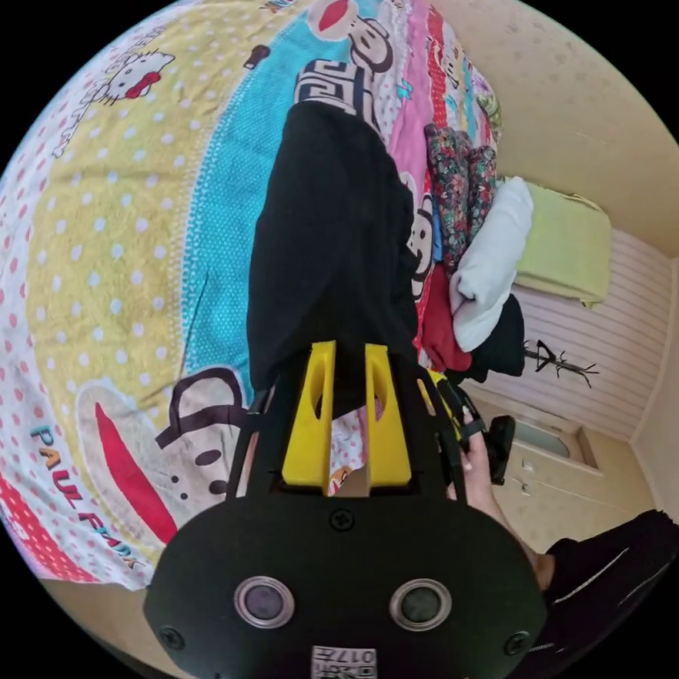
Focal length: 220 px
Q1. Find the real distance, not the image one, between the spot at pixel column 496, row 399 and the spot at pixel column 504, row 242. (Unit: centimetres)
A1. 248.7 centimetres

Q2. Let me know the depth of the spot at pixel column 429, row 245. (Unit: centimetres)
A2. 41.6 centimetres

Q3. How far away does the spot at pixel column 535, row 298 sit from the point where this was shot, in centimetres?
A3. 167.8 centimetres

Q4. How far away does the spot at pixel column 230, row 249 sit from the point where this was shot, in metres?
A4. 0.149 metres

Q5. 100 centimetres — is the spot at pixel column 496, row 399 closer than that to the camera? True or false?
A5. False

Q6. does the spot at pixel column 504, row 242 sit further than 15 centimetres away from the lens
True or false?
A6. True

